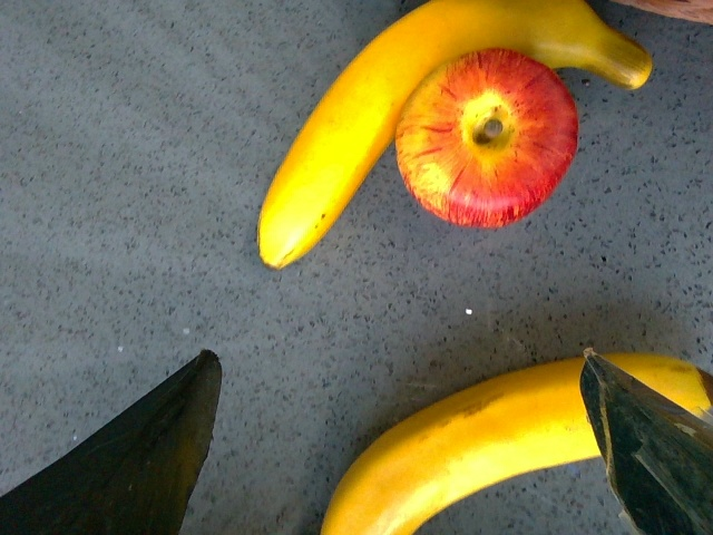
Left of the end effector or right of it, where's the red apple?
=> Right
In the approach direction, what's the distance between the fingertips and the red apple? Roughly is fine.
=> 0.09 m
